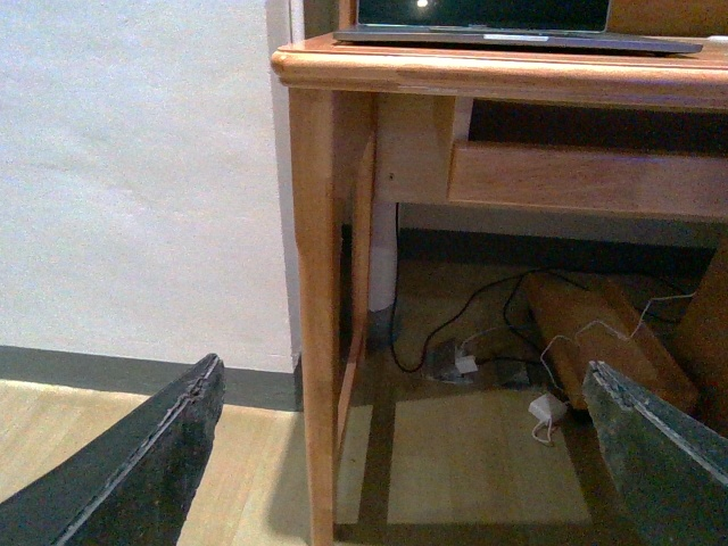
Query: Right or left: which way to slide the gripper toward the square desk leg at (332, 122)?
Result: left
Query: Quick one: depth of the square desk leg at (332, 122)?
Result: 14.4 inches
